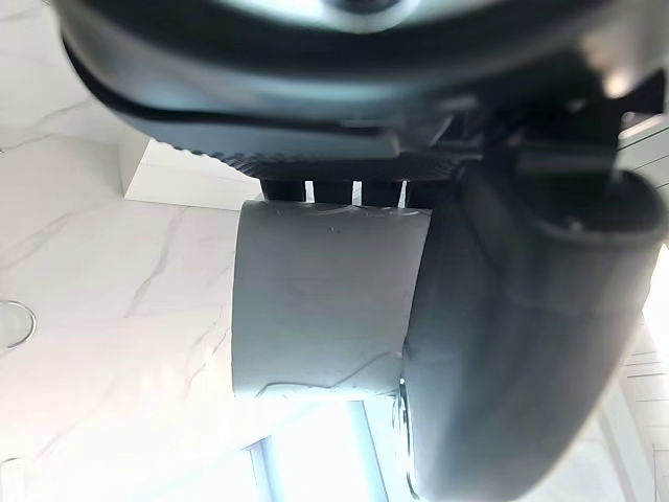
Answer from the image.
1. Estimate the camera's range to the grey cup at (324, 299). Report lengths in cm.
approx. 9.0 centimeters
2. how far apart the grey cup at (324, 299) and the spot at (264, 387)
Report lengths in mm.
approx. 32 millimeters
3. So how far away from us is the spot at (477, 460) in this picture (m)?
approx. 0.061 meters
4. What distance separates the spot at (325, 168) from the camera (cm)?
approx. 7.9 centimeters
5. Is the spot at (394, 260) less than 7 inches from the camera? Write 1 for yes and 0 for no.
1
